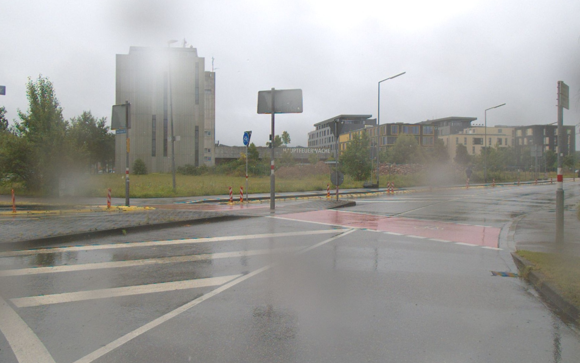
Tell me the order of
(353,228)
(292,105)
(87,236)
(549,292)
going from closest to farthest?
(549,292) → (87,236) → (353,228) → (292,105)

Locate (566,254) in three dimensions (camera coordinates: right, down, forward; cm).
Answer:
(517, 130, 1064)

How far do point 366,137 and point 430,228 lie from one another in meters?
43.3

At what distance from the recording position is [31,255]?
10875 millimetres

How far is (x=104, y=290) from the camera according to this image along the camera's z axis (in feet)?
24.0

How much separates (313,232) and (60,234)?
19.6 feet

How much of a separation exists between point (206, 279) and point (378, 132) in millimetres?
39987

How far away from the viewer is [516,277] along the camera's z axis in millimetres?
8947

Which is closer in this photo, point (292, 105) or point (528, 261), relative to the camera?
point (528, 261)

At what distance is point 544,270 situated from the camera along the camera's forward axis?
8.71m

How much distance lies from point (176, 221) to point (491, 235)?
8106mm

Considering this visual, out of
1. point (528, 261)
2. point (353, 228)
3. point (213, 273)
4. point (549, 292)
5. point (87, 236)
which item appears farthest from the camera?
point (353, 228)

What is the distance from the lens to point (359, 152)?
59.0 meters

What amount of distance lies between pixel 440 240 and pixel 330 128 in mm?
11567

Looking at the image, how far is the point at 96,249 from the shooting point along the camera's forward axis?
434 inches

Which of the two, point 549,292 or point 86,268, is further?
point 86,268

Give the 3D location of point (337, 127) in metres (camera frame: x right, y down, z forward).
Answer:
(1.99, -2.20, 24.06)

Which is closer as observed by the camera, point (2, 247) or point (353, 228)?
point (2, 247)

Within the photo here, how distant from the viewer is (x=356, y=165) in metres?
58.1

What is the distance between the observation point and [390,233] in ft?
48.2

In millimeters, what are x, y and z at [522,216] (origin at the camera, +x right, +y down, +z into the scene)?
(7764, 1117, 19007)

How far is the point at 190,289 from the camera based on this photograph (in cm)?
752

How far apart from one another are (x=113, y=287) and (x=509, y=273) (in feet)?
20.0
